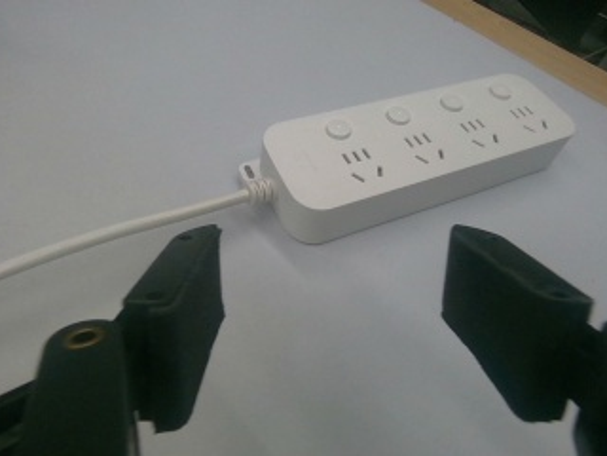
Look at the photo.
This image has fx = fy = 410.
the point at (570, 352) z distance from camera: 72 mm
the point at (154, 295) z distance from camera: 72 mm
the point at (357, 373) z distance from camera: 190 mm
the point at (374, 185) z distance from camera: 214 mm
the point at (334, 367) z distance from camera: 190 mm
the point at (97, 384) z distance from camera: 55 mm
